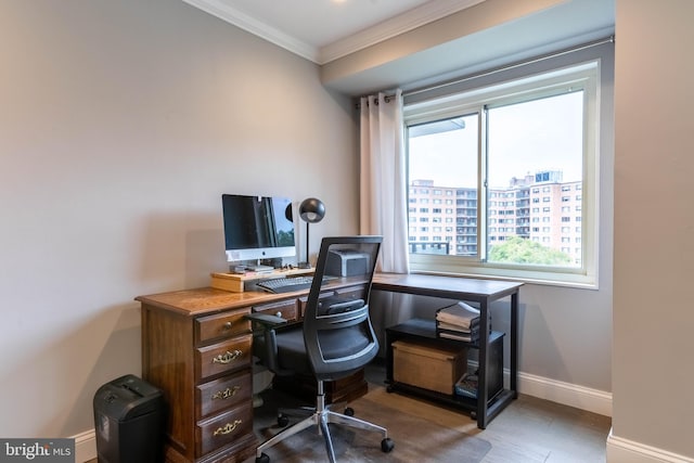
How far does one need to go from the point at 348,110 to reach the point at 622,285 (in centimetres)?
253

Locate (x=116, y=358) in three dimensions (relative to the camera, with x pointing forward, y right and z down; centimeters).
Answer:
(195, -122, 67)

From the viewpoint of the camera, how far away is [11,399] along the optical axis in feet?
5.40

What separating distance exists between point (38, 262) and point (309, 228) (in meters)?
1.73

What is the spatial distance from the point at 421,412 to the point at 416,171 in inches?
78.0

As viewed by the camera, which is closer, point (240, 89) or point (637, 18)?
point (637, 18)

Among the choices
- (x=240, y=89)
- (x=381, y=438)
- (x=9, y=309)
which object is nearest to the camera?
(x=9, y=309)

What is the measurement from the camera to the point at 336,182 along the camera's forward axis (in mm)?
3309

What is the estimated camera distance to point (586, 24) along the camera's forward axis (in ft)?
7.16

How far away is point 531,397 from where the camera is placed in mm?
2559

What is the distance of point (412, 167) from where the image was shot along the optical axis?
339 cm

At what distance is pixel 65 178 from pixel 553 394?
316cm

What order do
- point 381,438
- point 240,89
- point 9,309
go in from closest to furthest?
point 9,309
point 381,438
point 240,89

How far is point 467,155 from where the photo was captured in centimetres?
305

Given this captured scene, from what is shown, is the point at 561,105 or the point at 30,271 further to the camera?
the point at 561,105

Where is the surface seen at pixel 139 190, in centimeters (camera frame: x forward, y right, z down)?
(204, -115, -23)

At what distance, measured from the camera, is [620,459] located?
1.74 metres

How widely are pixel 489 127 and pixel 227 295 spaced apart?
234cm

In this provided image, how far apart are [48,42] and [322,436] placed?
7.90 ft

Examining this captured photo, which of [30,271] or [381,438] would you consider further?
[381,438]

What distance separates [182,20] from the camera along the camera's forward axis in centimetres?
223

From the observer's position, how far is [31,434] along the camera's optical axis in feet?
5.59

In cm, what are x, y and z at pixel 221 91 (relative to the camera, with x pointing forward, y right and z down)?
(243, -82, -92)
